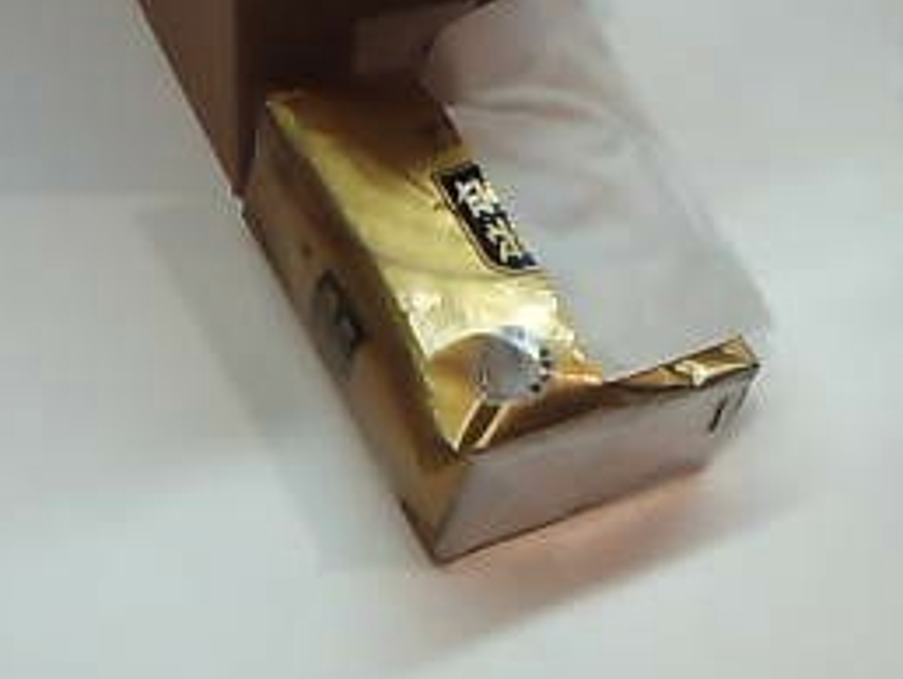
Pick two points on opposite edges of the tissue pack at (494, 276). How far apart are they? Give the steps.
Real size: about 13.8 cm
Edge pixels: (388, 82), (613, 494)
Apparent size = sqrt((613 - 388)^2 + (494 - 82)^2) = 469 px
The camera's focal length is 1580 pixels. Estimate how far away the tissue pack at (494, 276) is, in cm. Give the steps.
Distance = focal length * real size / apparent size = 1580 * 13.8 / 469 = 46.5 cm
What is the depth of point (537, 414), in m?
0.43
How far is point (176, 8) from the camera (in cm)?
49.9
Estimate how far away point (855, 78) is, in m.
0.61
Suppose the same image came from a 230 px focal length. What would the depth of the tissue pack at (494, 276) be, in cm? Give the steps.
Distance = focal length * real size / apparent size = 230 * 13.8 / 469 = 6.8 cm
